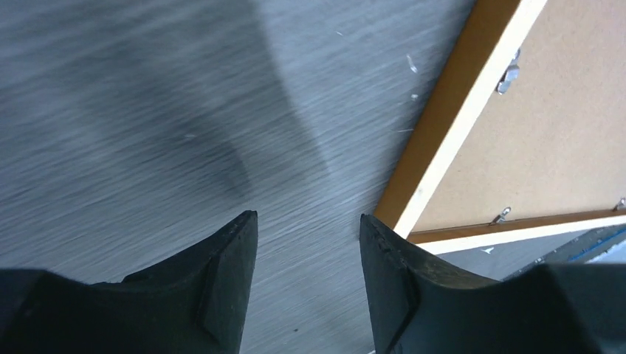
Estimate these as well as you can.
<question>How far is it from the fingertips to the small metal clip at [620, 206]? (in cm) Just the number.</question>
<answer>40.0</answer>
